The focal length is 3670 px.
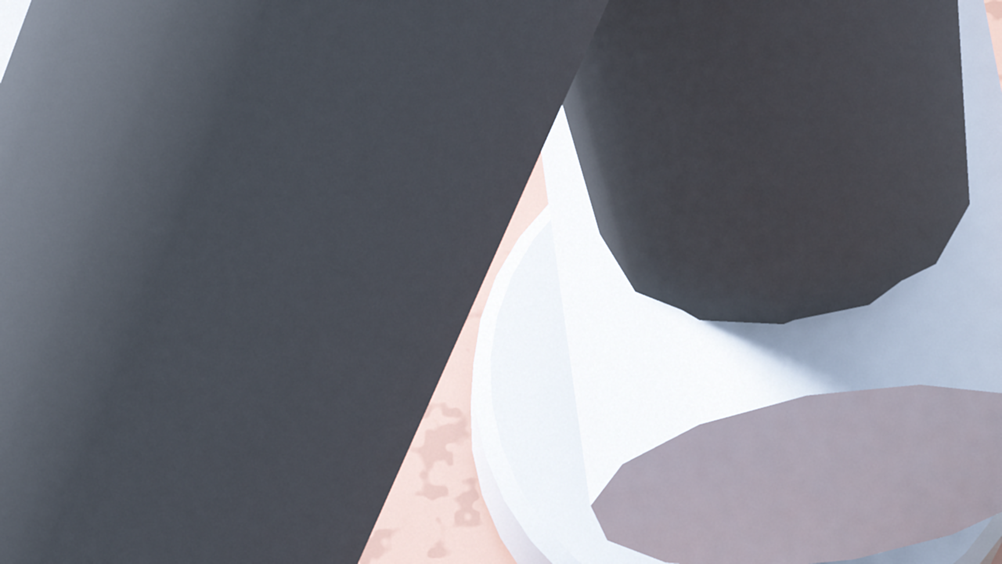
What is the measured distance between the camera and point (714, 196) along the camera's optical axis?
729mm

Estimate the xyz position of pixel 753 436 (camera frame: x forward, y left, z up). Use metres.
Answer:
(0.795, -0.055, -0.034)

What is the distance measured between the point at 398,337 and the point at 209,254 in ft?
0.117

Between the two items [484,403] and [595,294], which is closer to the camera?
[595,294]

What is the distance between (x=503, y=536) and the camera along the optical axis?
36.62 inches

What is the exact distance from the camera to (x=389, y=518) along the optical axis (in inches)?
37.00

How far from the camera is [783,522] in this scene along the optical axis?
847mm

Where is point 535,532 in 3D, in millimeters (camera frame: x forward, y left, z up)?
(905, -8, -62)

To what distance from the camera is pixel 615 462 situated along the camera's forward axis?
80.5 cm

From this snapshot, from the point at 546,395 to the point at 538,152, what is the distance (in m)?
0.350

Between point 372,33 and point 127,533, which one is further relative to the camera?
point 127,533

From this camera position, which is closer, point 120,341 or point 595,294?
point 120,341

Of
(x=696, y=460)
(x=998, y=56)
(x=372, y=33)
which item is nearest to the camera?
(x=372, y=33)

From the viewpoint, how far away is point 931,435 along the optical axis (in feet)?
2.648

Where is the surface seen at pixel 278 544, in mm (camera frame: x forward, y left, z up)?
(581, 35, -42)

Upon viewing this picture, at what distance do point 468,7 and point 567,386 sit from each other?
1.273ft

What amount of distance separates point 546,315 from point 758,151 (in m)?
0.226

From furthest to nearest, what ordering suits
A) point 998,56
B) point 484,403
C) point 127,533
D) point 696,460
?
point 998,56 → point 484,403 → point 696,460 → point 127,533

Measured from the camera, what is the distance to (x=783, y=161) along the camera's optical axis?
71.2cm

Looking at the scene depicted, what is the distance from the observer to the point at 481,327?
0.928m

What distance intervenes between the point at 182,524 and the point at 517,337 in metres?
0.357

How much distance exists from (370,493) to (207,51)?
0.089 m

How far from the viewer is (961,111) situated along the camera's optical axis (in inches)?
30.01
